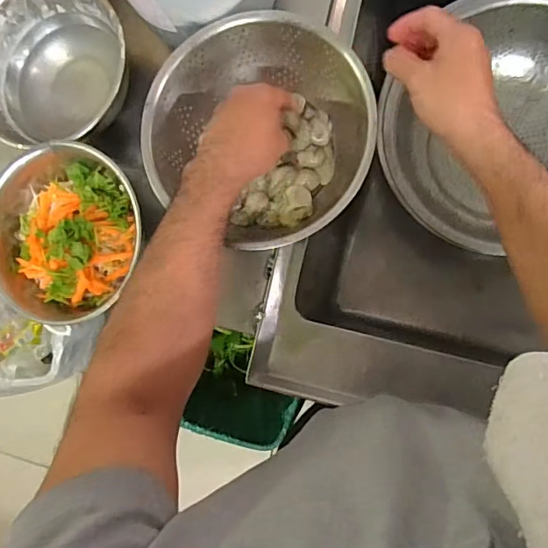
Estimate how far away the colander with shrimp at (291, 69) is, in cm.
47.4
